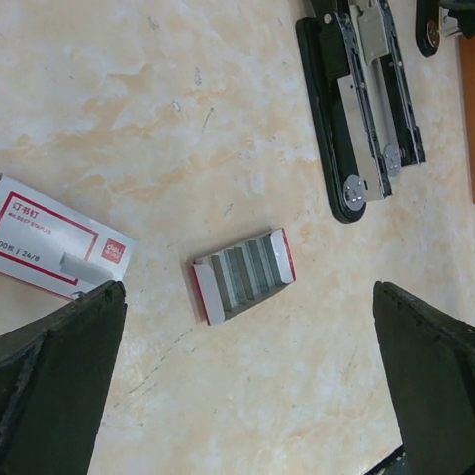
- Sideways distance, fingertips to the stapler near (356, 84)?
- Right: 0.079 m.
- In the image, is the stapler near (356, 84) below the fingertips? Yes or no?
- No.
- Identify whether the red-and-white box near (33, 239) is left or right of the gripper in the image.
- Left.
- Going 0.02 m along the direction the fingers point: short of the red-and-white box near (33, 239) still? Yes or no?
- Yes.
